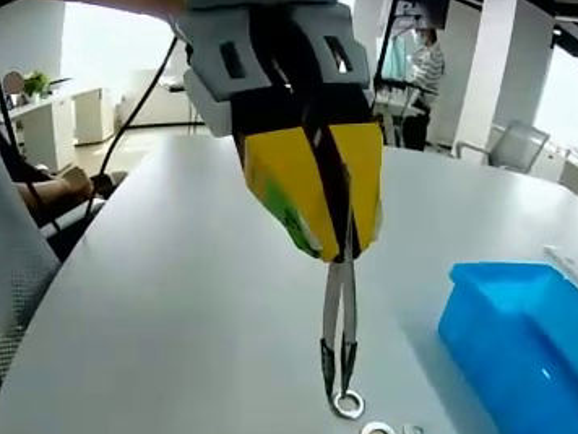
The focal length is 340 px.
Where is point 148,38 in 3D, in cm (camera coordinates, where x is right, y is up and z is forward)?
(-180.1, 235.9, 371.2)

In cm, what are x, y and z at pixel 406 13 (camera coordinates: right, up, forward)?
(60.9, 119.8, 163.3)

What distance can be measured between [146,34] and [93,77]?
0.861m

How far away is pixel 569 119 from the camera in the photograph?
3725 mm

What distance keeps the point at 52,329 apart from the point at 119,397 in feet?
0.279

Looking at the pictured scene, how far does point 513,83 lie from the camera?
326.8 cm

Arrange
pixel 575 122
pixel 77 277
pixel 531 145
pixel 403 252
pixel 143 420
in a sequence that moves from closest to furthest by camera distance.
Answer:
pixel 143 420, pixel 77 277, pixel 403 252, pixel 531 145, pixel 575 122

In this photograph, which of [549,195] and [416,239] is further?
[549,195]

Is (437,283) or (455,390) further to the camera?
(437,283)

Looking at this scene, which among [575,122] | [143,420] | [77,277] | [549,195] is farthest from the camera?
[575,122]

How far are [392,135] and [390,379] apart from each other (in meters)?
2.311

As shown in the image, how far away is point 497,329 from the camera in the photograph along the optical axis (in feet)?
0.520

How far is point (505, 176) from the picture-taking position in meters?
0.751

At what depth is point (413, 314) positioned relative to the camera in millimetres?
236

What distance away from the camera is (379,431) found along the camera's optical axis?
146mm

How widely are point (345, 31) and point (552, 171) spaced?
316.7 cm

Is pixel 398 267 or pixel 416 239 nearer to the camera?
pixel 398 267

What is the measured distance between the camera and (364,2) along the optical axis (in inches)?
142.99

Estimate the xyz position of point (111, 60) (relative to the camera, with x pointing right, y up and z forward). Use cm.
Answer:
(-230.2, 213.3, 371.4)

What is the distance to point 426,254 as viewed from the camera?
32.3cm

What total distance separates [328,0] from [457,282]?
0.181 meters

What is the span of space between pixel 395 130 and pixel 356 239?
2.371 meters

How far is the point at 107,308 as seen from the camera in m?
0.215
